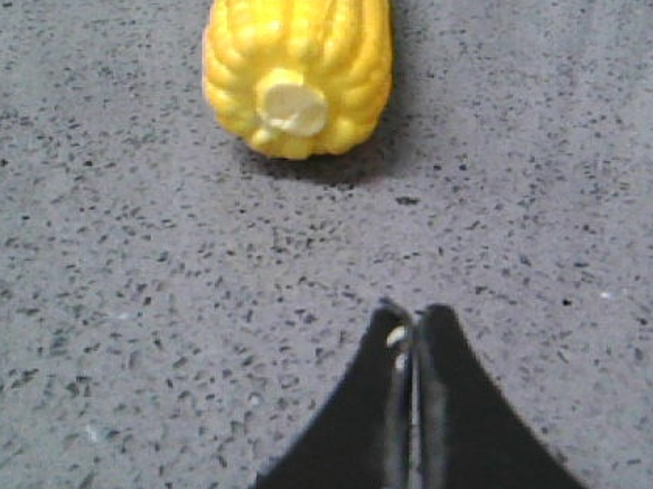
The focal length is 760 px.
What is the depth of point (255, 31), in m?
0.182
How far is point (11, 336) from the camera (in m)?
0.160
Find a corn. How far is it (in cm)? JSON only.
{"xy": [296, 83], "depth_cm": 18.4}
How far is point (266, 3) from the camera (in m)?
0.186
